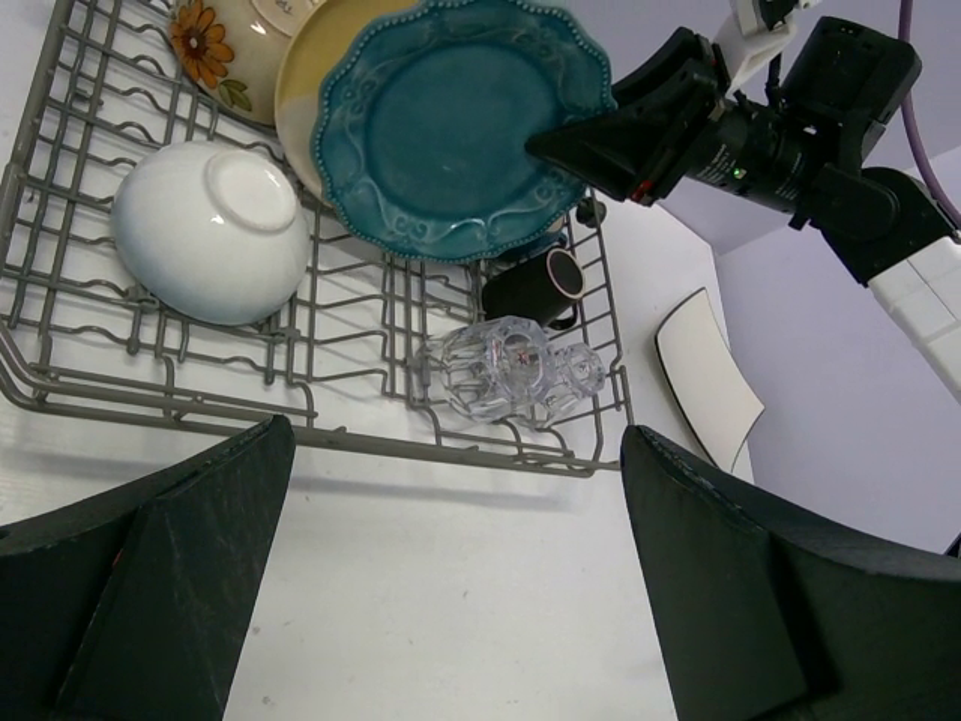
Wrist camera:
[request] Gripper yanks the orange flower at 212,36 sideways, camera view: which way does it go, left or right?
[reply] right
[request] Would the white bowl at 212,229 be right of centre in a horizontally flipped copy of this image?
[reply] yes
